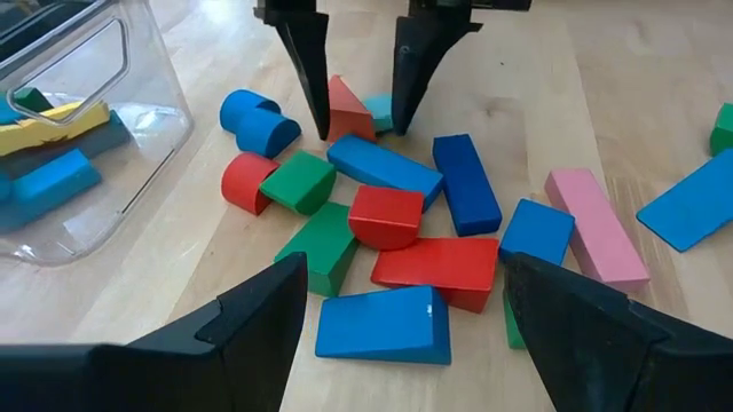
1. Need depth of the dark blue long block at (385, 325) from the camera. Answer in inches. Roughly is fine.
7 inches
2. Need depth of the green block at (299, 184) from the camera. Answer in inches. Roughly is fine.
9 inches
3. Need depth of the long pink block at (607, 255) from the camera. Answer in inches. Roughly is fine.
7 inches
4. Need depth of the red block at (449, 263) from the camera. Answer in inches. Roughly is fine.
7 inches
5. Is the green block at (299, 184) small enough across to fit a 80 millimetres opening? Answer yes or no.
Yes
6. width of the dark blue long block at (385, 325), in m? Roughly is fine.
0.03 metres
